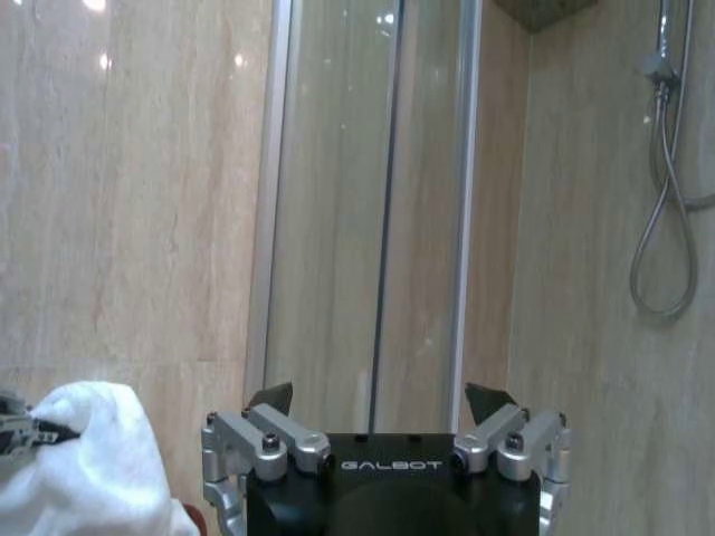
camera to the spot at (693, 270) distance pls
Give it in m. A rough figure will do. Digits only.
0.84

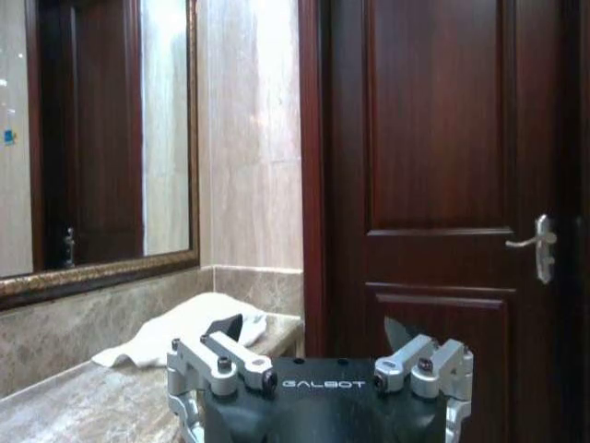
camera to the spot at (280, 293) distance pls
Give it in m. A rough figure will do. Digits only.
1.06

